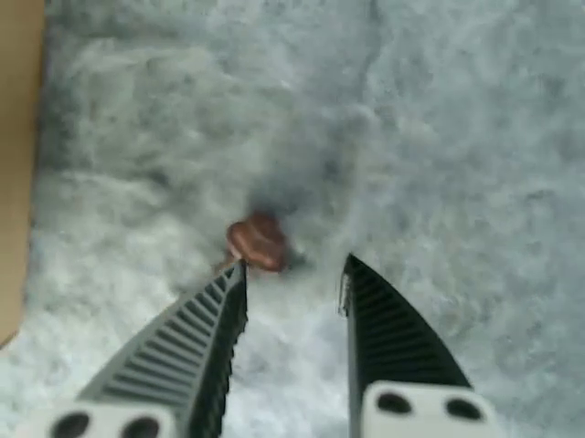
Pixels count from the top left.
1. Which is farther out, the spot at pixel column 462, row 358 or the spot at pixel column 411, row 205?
The spot at pixel column 462, row 358.
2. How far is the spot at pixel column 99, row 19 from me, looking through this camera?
0.108 m.
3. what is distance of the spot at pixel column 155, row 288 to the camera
0.142 m.
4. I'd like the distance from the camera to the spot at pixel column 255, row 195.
0.127 m.
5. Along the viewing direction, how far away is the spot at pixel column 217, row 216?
0.130 m.
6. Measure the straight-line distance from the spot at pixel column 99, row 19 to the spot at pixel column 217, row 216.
0.062 m.
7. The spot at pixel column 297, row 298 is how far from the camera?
0.141 m.
